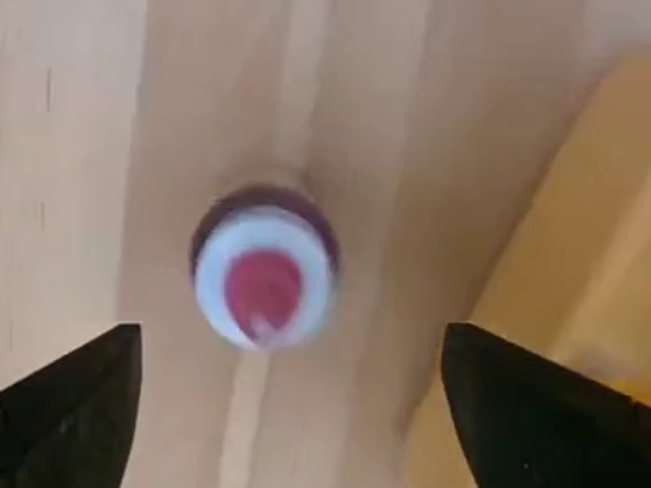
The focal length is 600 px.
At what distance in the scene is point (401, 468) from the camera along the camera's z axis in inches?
9.23

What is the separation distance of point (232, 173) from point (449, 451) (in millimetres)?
113

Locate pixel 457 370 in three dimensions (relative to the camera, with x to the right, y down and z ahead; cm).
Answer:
(2.2, 2.1, 10.4)

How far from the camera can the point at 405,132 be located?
8.37 inches

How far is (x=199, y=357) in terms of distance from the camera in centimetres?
22.1

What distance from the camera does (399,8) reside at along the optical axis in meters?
0.206

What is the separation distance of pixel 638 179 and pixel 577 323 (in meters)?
0.036

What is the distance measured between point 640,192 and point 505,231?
0.263ft

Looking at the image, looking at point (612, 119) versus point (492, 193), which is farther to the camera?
point (492, 193)

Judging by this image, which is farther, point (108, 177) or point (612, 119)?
point (108, 177)

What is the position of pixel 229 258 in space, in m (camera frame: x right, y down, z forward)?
(-0.019, 0.003, 0.115)

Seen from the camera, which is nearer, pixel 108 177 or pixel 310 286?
pixel 310 286

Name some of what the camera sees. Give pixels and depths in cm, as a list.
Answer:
- maroon food coloring bottle (262, 269): 11.4 cm

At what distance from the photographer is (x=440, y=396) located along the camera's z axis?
0.694 feet

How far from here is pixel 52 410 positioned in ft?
0.216

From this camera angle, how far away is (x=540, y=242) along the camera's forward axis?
7.53 inches

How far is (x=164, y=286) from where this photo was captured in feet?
0.707
